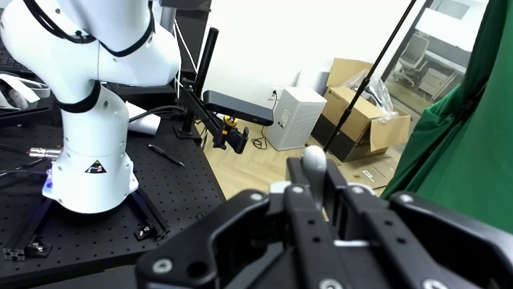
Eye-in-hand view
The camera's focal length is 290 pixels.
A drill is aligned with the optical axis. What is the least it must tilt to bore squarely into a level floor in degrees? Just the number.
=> 58
